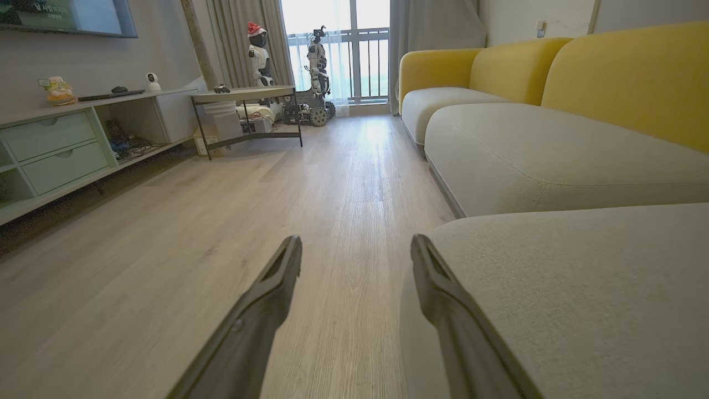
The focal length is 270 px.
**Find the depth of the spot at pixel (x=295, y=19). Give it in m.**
About 3.22 metres.

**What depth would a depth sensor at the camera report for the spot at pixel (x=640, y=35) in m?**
It's 0.92 metres away.

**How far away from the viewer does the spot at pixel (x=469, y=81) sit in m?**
2.55 metres from the camera.

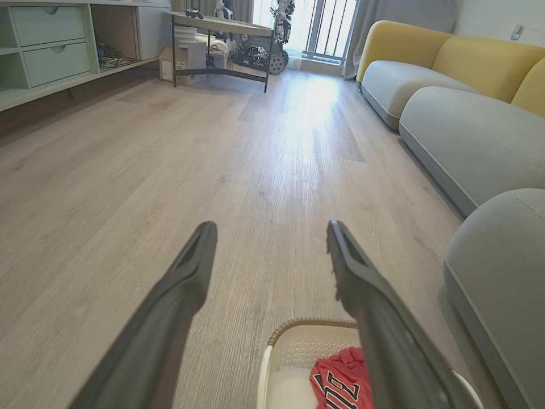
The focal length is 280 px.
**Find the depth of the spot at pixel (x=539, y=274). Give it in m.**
About 0.44 metres.

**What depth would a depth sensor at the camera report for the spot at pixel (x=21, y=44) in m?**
It's 1.03 metres away.

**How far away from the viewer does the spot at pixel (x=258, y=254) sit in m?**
0.78 metres from the camera.

